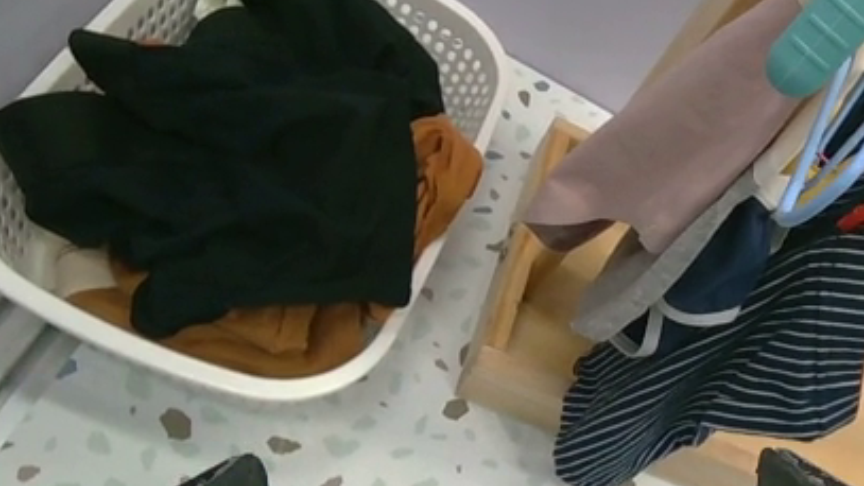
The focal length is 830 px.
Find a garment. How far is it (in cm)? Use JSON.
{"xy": [236, 164], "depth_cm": 42.6}
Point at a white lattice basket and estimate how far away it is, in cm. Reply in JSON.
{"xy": [457, 41], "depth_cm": 62.5}
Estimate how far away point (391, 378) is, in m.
0.56
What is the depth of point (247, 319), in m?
0.44
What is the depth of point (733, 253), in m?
0.34
